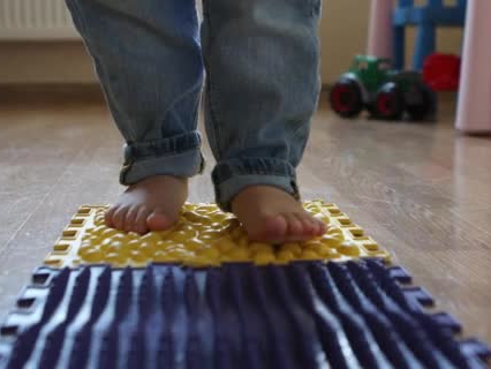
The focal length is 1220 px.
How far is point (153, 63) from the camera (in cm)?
107.6
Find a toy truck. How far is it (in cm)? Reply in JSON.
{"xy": [382, 91], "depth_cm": 221.5}
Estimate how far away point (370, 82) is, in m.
2.29
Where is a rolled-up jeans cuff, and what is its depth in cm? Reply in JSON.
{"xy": [251, 177], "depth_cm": 103.7}
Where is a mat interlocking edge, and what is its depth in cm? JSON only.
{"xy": [206, 242], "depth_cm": 100.4}
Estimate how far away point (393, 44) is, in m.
2.44
